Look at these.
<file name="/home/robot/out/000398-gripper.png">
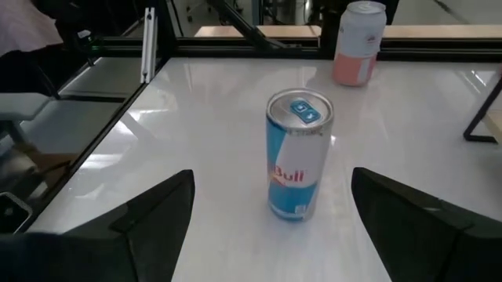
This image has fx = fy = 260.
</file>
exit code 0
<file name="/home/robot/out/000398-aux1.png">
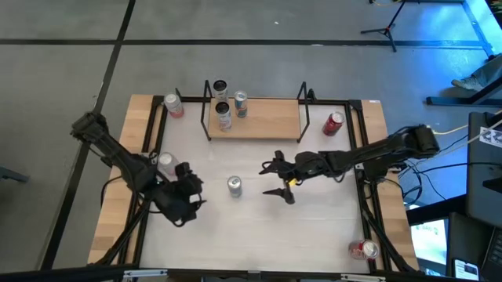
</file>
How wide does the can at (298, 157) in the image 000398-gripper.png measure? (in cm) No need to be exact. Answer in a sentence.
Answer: To fit around the can at (298, 157) in the image 000398-gripper.png, the fingers should spread 5 cm.
